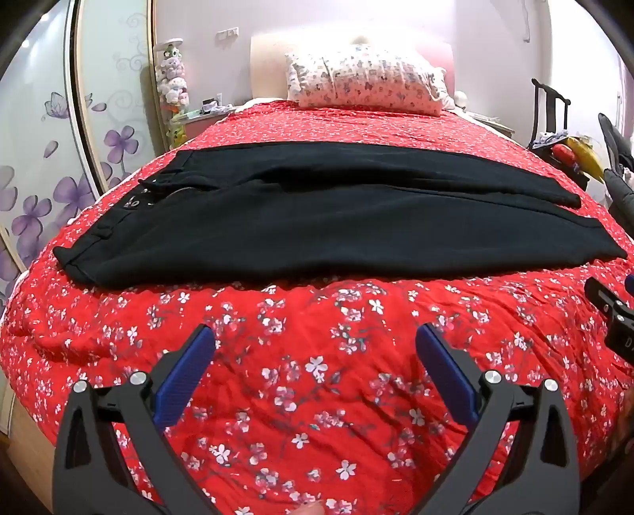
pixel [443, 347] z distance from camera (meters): 0.084
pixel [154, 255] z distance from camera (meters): 0.164
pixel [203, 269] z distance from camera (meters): 0.159
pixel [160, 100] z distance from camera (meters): 1.292
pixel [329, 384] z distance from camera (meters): 0.108
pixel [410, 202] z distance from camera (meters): 0.259
